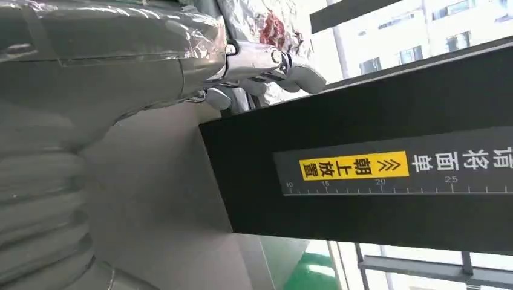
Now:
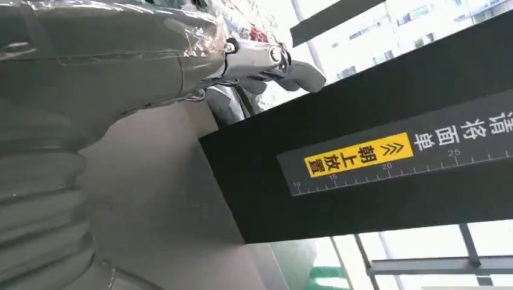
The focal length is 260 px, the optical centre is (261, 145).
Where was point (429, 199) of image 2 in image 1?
[418, 221]
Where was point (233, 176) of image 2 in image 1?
[229, 166]
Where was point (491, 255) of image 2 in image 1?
[484, 267]
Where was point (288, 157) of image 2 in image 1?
[284, 157]
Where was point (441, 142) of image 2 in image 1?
[439, 167]
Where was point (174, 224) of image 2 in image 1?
[164, 208]
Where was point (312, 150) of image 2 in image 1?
[308, 154]
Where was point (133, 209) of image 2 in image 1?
[125, 190]
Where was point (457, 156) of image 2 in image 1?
[454, 183]
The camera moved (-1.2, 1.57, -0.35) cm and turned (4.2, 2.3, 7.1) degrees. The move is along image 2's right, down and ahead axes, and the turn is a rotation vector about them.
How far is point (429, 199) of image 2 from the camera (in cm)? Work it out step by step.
Same point in image 1: (418, 221)
Lens distortion: small
With the camera's turn undone = (418, 221) rotated by (-4.2, -2.3, -7.1) degrees = (417, 220)
Shift in y = 220 − 199 = 21 px
Pixels from centre = 220 − 145 = 75 px
Depth = (focal length × move down − pixels from centre × move ahead) ÷ shift = (260 × 1.57 − 75 × (-0.35)) ÷ 21 = (408.2 − (-26.25)) ÷ 21 = 434.45 ÷ 21 = 20.7 cm
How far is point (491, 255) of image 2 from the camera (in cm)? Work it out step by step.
Same point in image 1: (484, 267)
Lens distortion: small
With the camera's turn undone = (484, 267) rotated by (-4.2, -2.3, -7.1) degrees = (488, 258)
Shift in x = 488 − 491 = -3 px, too small to triangulate
Depth by eye ≈ 203.1 cm
